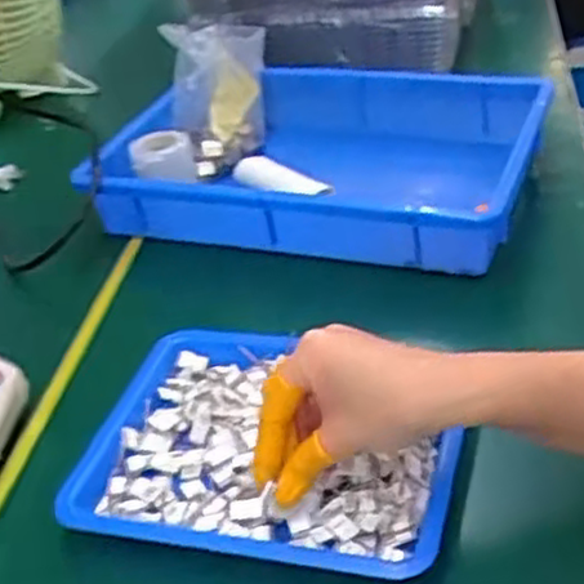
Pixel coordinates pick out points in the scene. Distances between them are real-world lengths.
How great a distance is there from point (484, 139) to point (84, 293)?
0.397 meters

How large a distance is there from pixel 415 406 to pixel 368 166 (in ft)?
1.377

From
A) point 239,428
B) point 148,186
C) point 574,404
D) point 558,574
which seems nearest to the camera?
point 574,404

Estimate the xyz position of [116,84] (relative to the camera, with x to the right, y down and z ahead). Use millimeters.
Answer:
(-233, -276, 1214)

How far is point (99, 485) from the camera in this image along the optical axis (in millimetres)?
545

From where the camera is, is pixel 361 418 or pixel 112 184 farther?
pixel 112 184

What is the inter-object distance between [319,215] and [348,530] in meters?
0.273

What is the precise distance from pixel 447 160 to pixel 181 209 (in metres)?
0.256

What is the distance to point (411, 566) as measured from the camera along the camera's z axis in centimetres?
45.5

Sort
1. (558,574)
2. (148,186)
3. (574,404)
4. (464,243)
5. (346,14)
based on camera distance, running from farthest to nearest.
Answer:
(346,14), (148,186), (464,243), (558,574), (574,404)

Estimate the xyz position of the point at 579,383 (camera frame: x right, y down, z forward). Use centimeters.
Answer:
(14.4, 4.6, 45.1)

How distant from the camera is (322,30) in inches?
38.55

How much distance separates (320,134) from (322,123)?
1.3 centimetres

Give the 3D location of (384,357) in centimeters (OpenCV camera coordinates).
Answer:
(4.7, 3.3, 45.6)

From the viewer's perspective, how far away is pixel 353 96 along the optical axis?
2.871ft

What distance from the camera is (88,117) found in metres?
1.116

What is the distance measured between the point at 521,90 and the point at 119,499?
0.521 m

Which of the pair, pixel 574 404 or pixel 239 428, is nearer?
pixel 574 404

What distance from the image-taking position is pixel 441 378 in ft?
1.473

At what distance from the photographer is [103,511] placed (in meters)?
0.530

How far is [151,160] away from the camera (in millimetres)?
794

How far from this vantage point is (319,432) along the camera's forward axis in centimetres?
47.8
